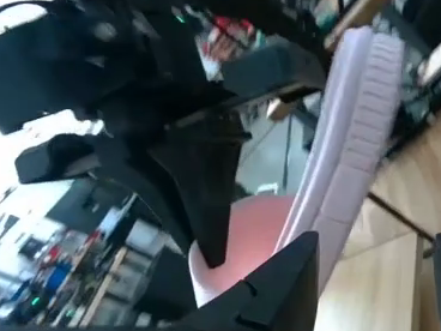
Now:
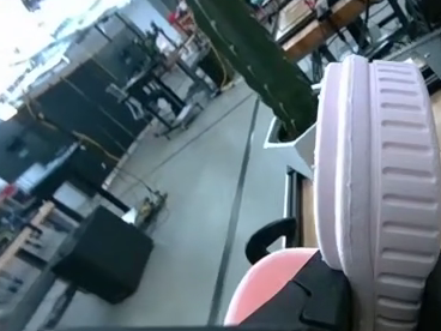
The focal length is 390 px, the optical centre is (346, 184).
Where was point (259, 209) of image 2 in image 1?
hidden
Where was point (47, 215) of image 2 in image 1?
[122, 260]
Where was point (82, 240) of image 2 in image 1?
[153, 279]
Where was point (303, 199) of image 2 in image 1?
hidden
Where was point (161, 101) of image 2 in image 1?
hidden
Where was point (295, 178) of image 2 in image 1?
hidden
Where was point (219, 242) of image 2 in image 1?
hidden
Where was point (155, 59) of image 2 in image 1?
hidden
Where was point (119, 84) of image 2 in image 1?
hidden
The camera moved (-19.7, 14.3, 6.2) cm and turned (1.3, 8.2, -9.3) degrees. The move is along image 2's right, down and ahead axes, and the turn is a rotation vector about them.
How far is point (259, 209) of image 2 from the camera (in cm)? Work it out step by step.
Same point in image 1: hidden, so can't triangulate
Depth by eye: about 280.6 cm
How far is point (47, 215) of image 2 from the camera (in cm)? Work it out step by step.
Same point in image 1: (122, 260)
Lens distortion: too large to triangulate
Depth by eye: about 324.5 cm
